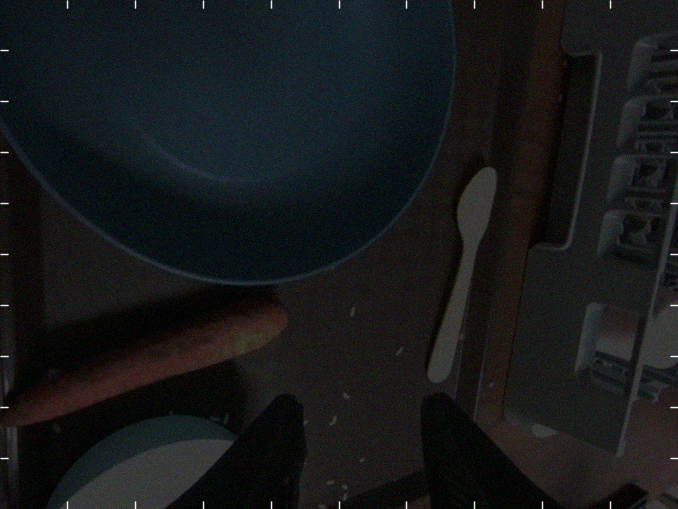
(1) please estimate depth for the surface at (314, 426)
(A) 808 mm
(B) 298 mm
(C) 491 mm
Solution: (B)
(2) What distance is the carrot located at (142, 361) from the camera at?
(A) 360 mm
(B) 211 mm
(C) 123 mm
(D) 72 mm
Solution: (B)
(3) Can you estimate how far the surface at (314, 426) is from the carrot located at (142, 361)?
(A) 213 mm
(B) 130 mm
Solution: (B)
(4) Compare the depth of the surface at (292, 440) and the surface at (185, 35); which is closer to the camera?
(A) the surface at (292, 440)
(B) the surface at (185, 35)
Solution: (A)
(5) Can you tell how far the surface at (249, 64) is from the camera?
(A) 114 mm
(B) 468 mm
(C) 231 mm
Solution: (C)
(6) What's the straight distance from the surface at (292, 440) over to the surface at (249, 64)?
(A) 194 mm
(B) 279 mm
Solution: (A)
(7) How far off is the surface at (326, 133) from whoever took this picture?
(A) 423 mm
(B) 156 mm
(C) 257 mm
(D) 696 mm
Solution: (C)
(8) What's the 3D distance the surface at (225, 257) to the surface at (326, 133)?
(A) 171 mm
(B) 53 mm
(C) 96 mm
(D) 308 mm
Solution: (C)
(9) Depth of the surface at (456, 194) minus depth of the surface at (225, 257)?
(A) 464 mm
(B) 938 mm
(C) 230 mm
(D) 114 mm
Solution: (D)
